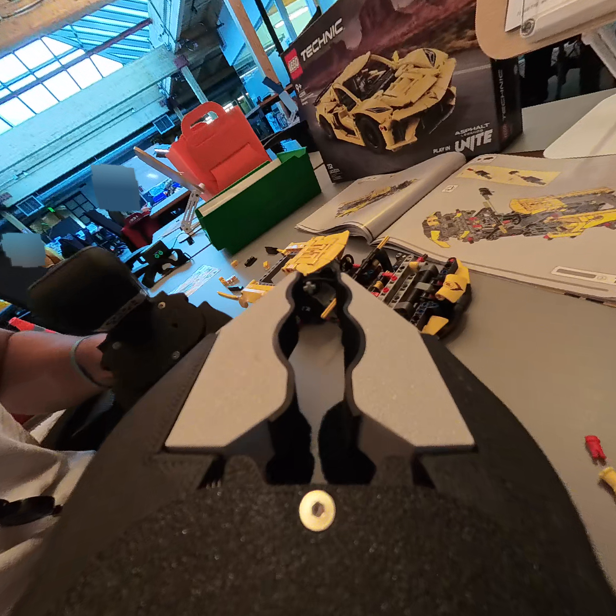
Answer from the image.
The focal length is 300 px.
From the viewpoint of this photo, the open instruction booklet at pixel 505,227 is 28.2 centimetres away.
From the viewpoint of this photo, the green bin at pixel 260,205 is 66.0 centimetres away.
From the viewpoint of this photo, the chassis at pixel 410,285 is 26.7 centimetres away.
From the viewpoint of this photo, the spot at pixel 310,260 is 29.3 centimetres away.
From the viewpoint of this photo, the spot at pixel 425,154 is 48.4 centimetres away.
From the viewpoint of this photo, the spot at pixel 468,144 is 42.5 centimetres away.
